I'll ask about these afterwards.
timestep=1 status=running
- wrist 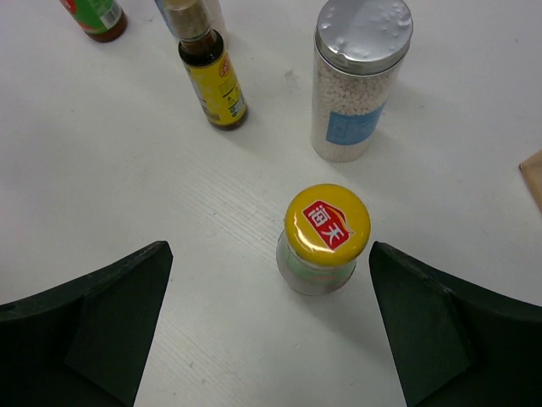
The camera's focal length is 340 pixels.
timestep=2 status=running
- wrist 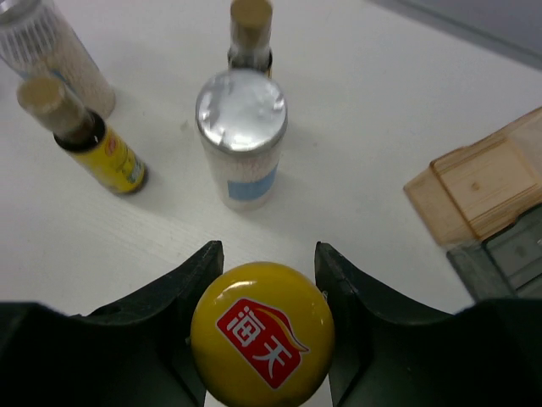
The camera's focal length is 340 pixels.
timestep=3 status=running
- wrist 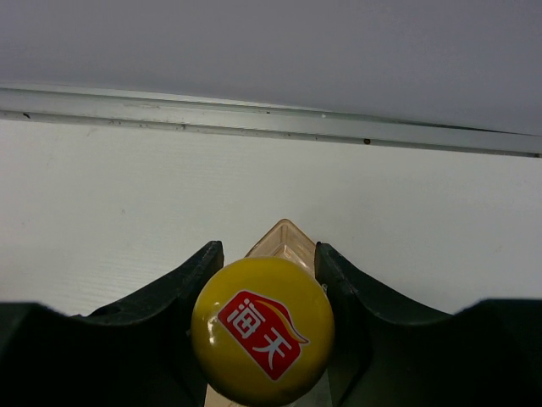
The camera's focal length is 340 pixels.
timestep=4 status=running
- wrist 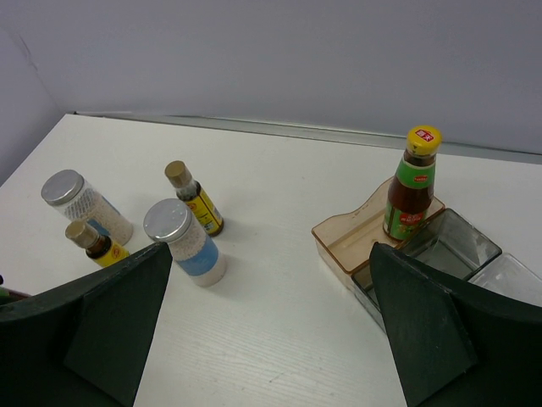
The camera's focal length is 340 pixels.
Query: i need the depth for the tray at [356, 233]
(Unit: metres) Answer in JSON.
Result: {"result_m": 0.494}
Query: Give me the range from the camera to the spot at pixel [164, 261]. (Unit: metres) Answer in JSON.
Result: {"result_m": 0.143}
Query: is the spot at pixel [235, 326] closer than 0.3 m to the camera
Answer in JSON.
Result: {"result": false}
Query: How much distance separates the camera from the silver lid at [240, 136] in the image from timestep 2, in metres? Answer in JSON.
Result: {"result_m": 0.201}
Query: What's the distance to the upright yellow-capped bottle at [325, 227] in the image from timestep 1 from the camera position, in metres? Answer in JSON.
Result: {"result_m": 0.125}
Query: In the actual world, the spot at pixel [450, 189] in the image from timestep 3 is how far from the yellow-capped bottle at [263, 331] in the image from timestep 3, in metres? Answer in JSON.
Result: {"result_m": 0.311}
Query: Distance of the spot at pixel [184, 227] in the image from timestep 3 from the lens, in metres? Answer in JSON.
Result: {"result_m": 0.318}
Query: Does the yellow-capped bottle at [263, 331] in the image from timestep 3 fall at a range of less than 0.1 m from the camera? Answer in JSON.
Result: {"result": true}
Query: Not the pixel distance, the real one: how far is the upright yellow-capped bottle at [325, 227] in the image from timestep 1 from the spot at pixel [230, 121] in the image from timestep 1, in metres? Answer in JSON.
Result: {"result_m": 0.233}
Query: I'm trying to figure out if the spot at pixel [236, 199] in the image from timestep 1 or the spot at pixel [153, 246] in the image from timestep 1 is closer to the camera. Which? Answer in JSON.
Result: {"result": "spot at pixel [153, 246] in the image from timestep 1"}
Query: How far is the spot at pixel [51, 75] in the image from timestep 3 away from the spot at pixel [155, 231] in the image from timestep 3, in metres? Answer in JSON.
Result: {"result_m": 0.203}
